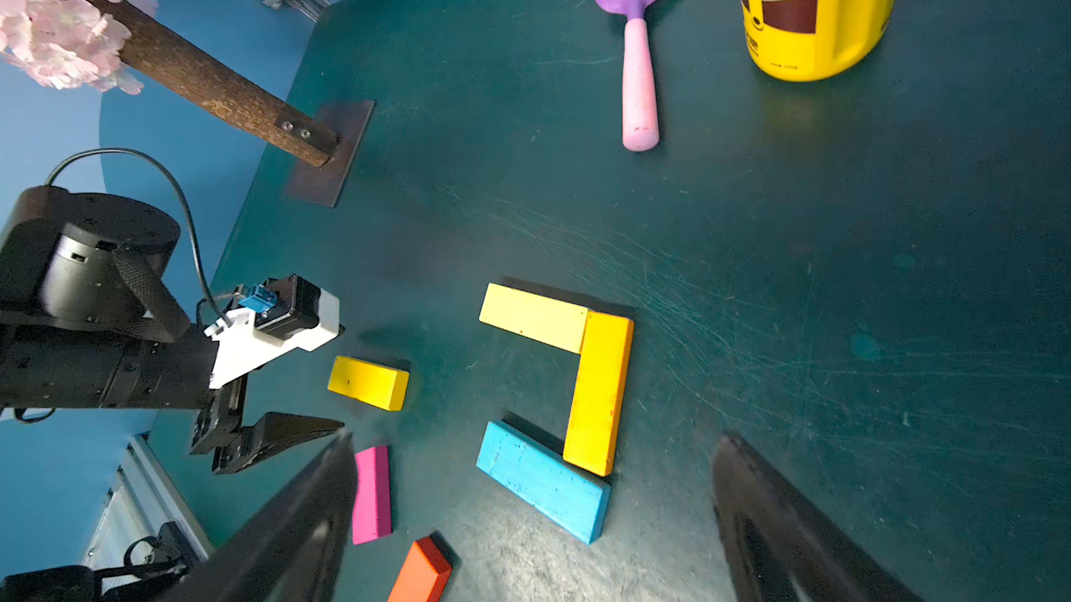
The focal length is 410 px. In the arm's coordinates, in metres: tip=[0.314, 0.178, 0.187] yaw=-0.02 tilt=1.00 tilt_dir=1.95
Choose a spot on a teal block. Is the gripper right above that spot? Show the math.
Teal block: at (567, 493)
Where the gripper would land: (686, 456)
Error right in the image ≈ -0.070 m
Error up in the image ≈ -0.020 m
Image right, in the arm's axes = (cos(yaw), sin(yaw)) = (cos(-0.02), sin(-0.02)) = (1.000, -0.020)
Image up, in the arm's axes = (-sin(yaw), cos(yaw)) = (0.020, 1.000)
Move = error right × image right + error up × image up = -0.070 × (1.000, -0.020) + (-0.020) × (0.020, 1.000) = (-0.070, -0.019) m
Target = tip + move = (0.314, 0.178) + (-0.070, -0.019) = (0.244, 0.159) m
Length of the move = √((-0.070)² + (-0.019)²) = 0.073 m
Lined up (within 0.02 m)? 0.073 ≥ 0.02, so no
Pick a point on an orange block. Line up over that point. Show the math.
Orange block: at (423, 578)
Where the gripper would land: (686, 456)
Error right in the image ≈ -0.184 m
Error up in the image ≈ -0.076 m
Image right, in the arm's axes = (cos(yaw), sin(yaw)) = (cos(-0.02), sin(-0.02)) = (1.000, -0.020)
Image up, in the arm's axes = (-sin(yaw), cos(yaw)) = (0.020, 1.000)
Move = error right × image right + error up × image up = -0.184 × (1.000, -0.020) + (-0.076) × (0.020, 1.000) = (-0.186, -0.072) m
Target = tip + move = (0.314, 0.178) + (-0.186, -0.072) = (0.128, 0.106) m
Length of the move = √((-0.186)² + (-0.072)²) = 0.199 m
Lined up to begin with (within 0.02 m)? 0.199 ≥ 0.02, so no
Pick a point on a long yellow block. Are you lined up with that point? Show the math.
Long yellow block: at (370, 383)
Where the gripper would land: (686, 456)
Error right in the image ≈ -0.262 m
Error up in the image ≈ 0.050 m
Image right, in the arm's axes = (cos(yaw), sin(yaw)) = (cos(-0.02), sin(-0.02)) = (1.000, -0.020)
Image up, in the arm's axes = (-sin(yaw), cos(yaw)) = (0.020, 1.000)
Move = error right × image right + error up × image up = -0.262 × (1.000, -0.020) + 0.050 × (0.020, 1.000) = (-0.261, 0.055) m
Target = tip + move = (0.314, 0.178) + (-0.261, 0.055) = (0.053, 0.233) m
Length of the move = √((-0.261)² + 0.055²) = 0.267 m
Lined up (within 0.02 m)? 0.267 ≥ 0.02, so no
